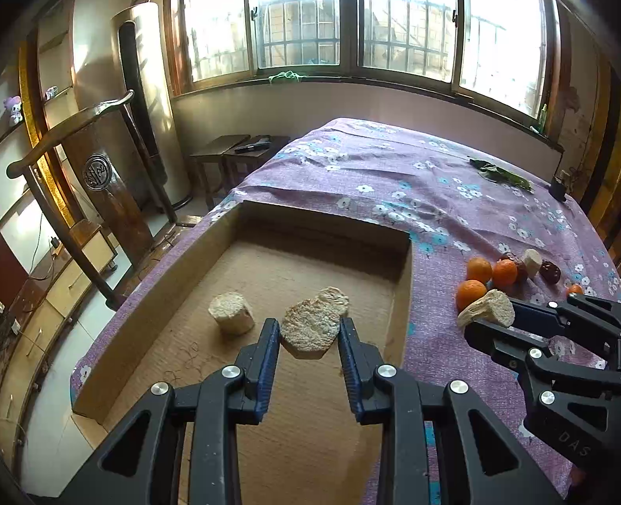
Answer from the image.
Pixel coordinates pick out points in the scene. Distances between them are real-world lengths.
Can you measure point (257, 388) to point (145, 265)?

0.712 metres.

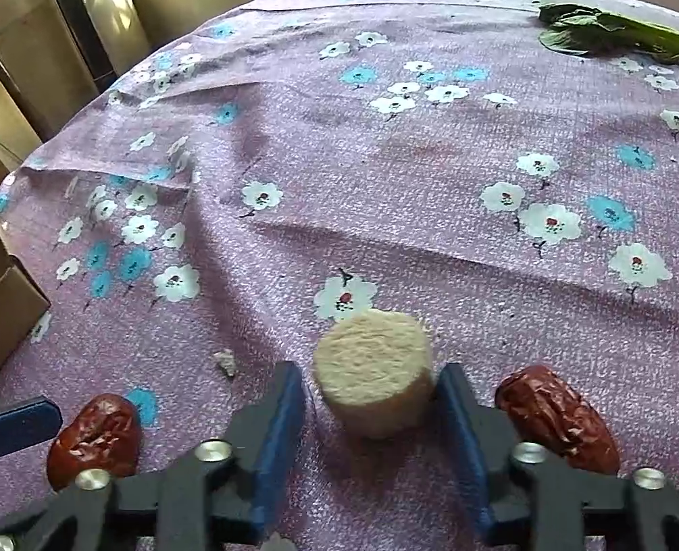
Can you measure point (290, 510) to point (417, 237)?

0.112 metres.

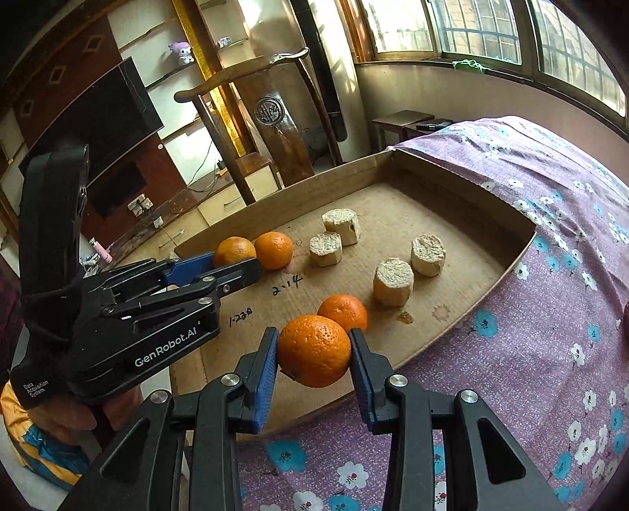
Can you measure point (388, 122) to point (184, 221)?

1.479 metres.

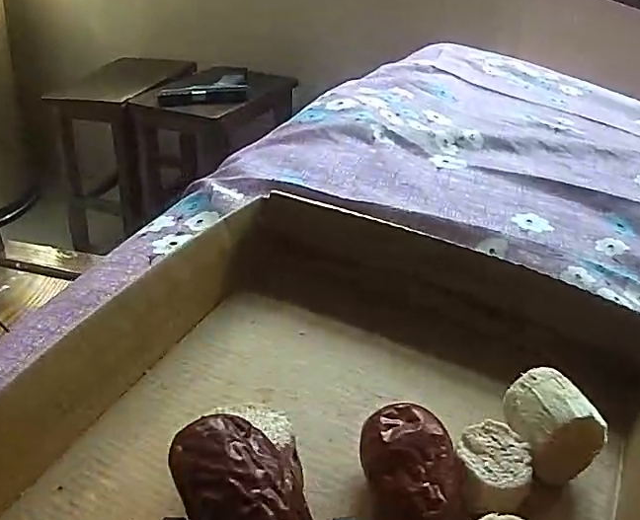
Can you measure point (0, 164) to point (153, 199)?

0.619 metres.

